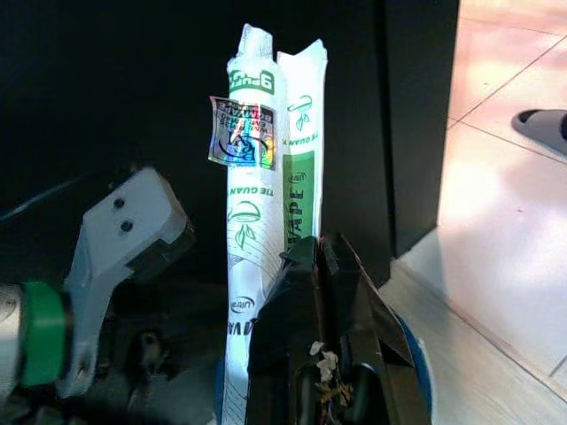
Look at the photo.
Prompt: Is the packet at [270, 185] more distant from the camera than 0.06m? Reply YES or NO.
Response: YES

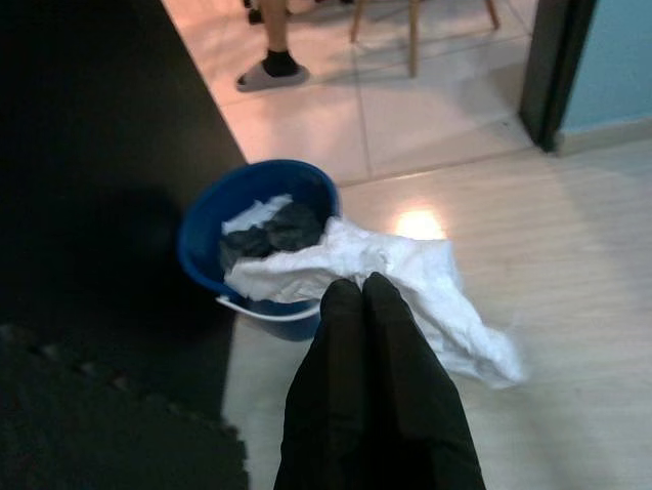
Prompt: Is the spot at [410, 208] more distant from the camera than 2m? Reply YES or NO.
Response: NO

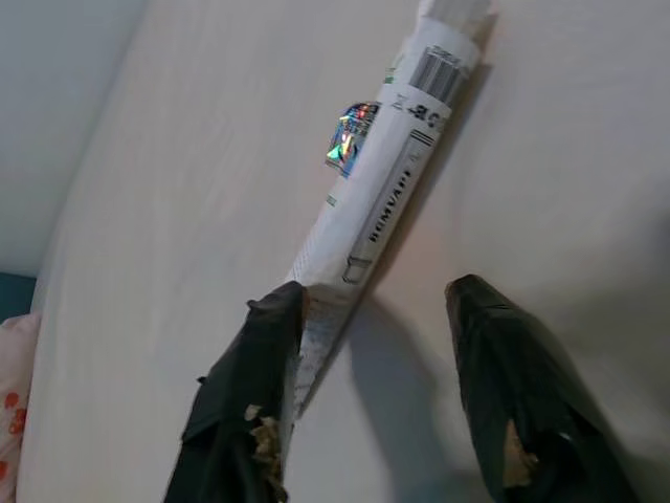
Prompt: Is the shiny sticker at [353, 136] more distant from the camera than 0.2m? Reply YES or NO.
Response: NO

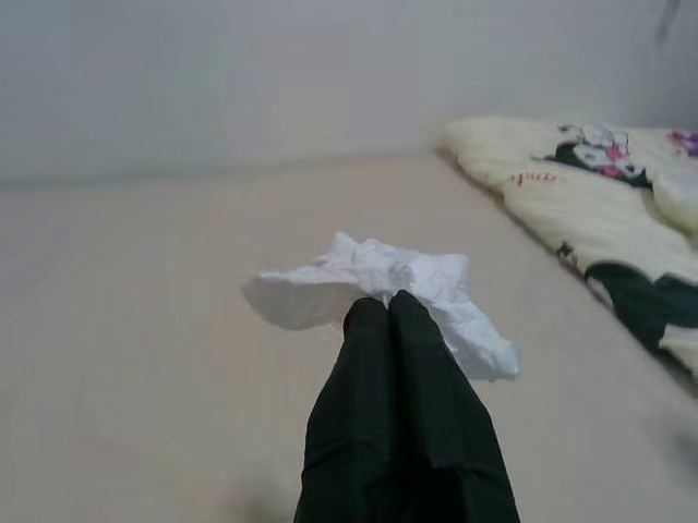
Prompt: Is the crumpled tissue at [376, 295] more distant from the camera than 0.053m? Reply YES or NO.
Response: YES

